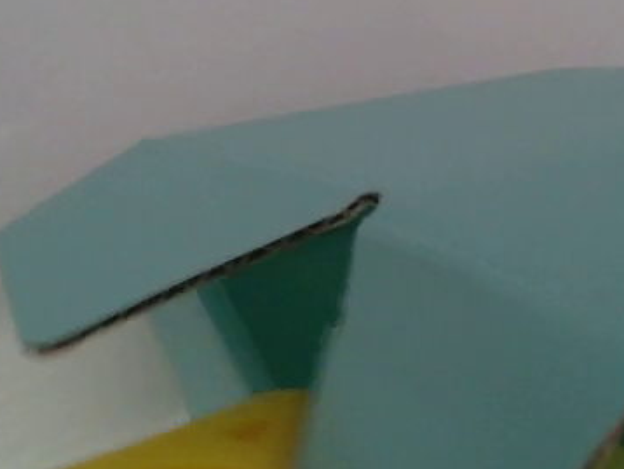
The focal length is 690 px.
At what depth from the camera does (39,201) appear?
0.575 feet

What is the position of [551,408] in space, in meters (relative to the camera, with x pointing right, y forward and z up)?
(0.021, 0.060, -0.015)

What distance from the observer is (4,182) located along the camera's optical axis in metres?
0.17

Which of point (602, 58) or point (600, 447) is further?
point (602, 58)

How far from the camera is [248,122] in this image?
194 mm

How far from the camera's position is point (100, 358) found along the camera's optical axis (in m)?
0.17

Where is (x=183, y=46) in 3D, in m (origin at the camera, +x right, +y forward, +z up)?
(-0.037, 0.196, 0.055)

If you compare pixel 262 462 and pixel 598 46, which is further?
pixel 598 46

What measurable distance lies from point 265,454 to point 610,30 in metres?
0.26

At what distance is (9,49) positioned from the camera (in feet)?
0.58

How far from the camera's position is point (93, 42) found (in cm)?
18.7

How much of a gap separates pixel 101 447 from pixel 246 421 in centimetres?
10.3

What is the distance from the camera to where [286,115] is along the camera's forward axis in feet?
0.66

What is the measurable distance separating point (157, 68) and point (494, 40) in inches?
4.89

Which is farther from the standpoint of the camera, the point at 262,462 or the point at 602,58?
the point at 602,58

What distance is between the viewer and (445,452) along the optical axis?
0.220 feet

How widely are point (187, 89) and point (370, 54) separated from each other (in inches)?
2.49
